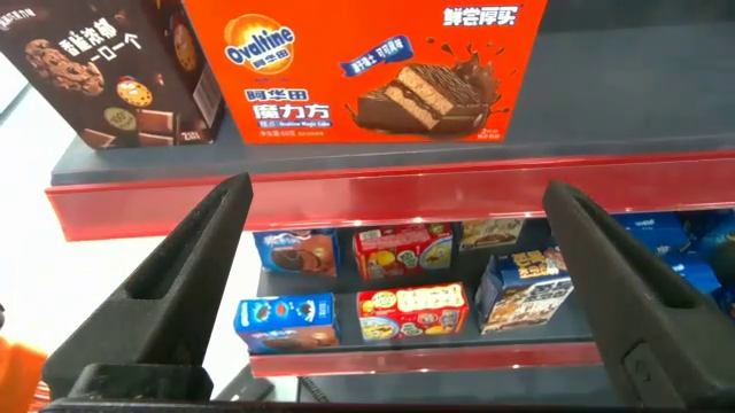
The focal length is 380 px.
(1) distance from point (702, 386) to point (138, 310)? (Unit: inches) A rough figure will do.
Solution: 4 in
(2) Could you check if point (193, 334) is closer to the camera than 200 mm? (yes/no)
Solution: yes
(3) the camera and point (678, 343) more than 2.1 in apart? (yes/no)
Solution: yes
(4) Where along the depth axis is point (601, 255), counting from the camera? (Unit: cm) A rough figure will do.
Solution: 9 cm
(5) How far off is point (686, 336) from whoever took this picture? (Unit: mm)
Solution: 70 mm
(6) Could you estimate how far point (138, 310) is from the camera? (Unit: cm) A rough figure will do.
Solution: 7 cm
